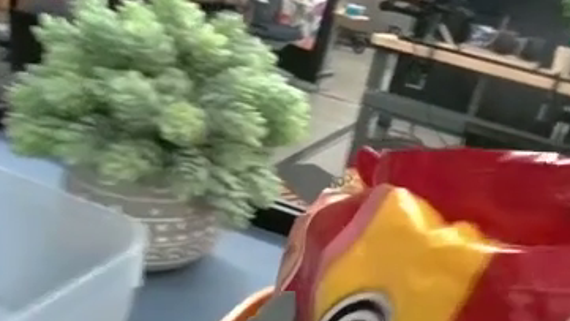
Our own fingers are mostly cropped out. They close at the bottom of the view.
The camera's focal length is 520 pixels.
How far the fingers are from the orange maruchan packet at (449,260), in centimeters?
Answer:
Straight-line range from the fingertips to the orange maruchan packet at (449,260): 5.0 centimetres.
